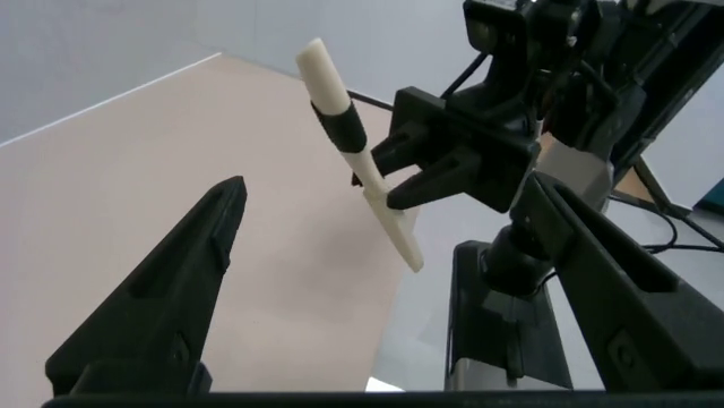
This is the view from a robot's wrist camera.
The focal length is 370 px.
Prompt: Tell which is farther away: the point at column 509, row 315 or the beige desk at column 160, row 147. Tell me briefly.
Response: Probably the beige desk at column 160, row 147.

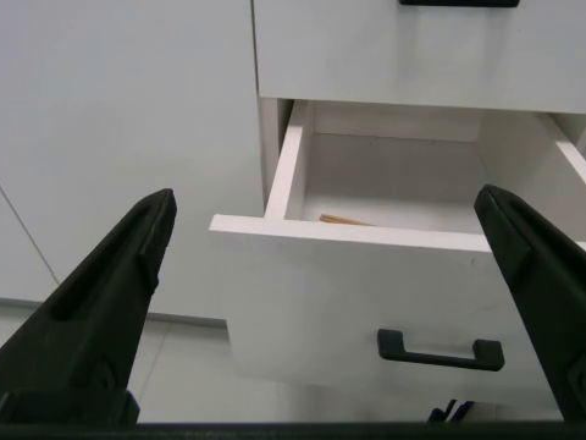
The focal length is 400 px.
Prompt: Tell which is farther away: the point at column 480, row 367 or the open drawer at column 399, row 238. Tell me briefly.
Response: Probably the point at column 480, row 367.

